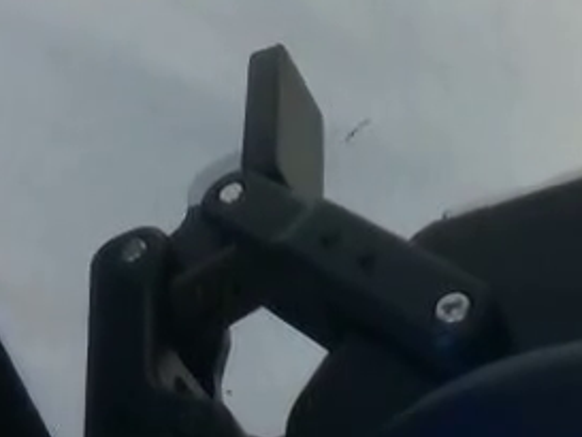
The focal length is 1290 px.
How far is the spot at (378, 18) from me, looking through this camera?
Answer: about 554 mm
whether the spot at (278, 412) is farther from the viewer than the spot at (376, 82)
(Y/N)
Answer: Y
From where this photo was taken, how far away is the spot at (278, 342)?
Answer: about 707 mm
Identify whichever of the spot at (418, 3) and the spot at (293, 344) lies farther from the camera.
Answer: the spot at (293, 344)
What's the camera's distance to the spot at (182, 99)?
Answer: about 602 mm
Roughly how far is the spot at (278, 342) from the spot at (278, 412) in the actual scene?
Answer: about 60 mm
